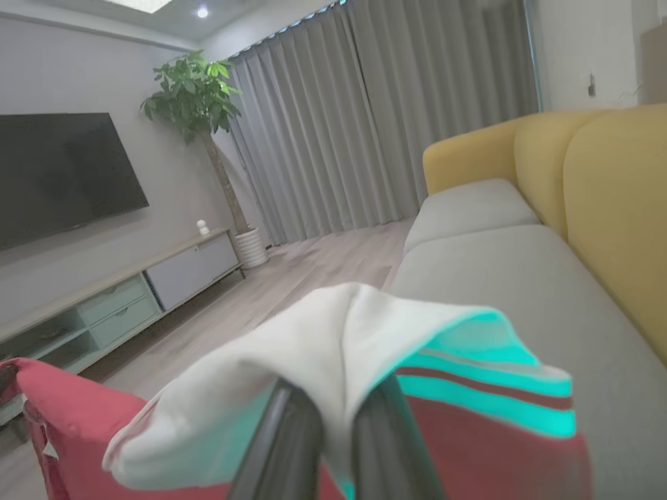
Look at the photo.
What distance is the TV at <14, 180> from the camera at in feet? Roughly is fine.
roughly 6 ft

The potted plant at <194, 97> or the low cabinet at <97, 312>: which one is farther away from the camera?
the potted plant

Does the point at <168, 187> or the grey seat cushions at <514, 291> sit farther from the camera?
the point at <168, 187>

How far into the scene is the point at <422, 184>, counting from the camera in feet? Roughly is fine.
roughly 11 ft

